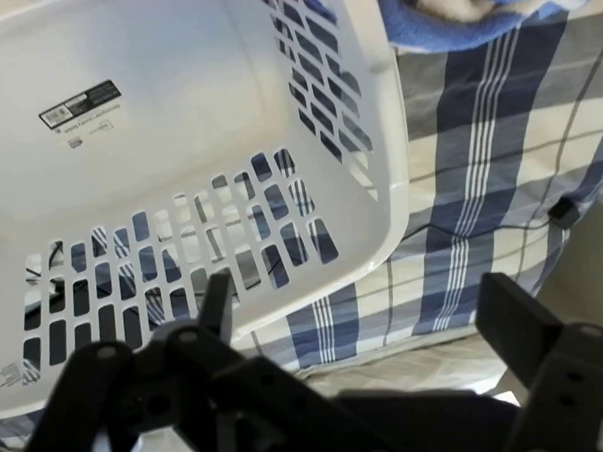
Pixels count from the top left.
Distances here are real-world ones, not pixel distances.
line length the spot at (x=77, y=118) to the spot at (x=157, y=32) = 15.1 cm
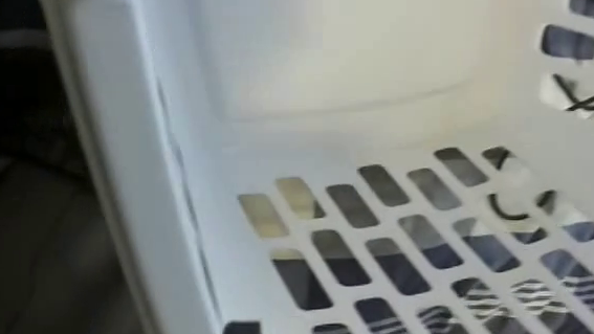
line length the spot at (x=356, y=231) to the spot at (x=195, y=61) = 15.2 cm
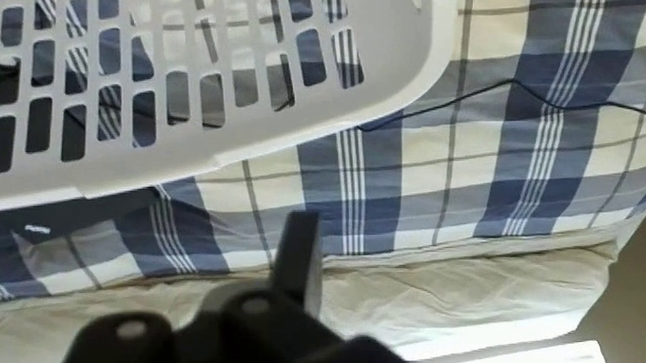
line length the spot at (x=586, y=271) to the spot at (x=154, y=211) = 94.0 cm
